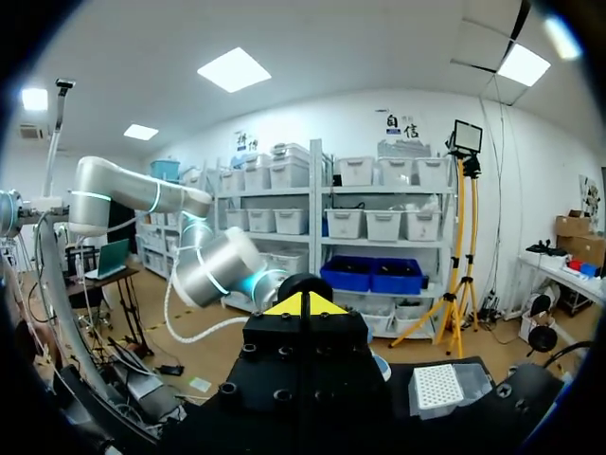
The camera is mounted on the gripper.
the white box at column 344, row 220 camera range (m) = 1.5
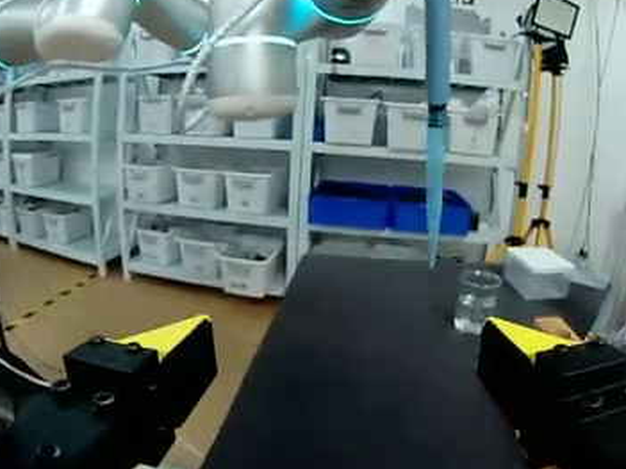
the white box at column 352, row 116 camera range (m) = 1.9
